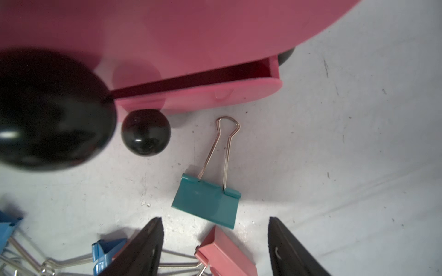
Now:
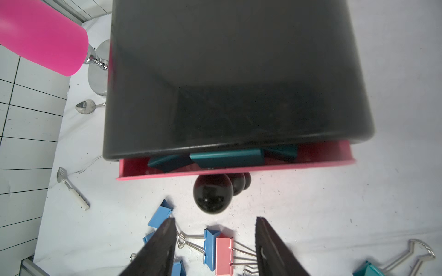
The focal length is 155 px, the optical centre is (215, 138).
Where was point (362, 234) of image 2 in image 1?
[340, 190]
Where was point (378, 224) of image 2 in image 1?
[360, 173]
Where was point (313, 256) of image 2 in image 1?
hidden
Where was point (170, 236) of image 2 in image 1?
on the gripper
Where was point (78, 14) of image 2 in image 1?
out of view
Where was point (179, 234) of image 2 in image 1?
[41, 265]
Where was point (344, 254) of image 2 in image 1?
[319, 225]
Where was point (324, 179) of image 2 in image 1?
[293, 118]
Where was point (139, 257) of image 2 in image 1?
on the gripper
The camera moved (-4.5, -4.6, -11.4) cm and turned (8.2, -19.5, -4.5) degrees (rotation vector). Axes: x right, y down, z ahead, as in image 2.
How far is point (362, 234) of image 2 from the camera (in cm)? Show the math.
Same point in image 1: (340, 190)
Lens distortion: small, but non-square pixels can throw off triangulation
Estimated depth: about 19.6 cm
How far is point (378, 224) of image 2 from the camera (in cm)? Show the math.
Same point in image 1: (360, 173)
Lens distortion: small, but non-square pixels can throw off triangulation
Estimated depth: about 19.2 cm
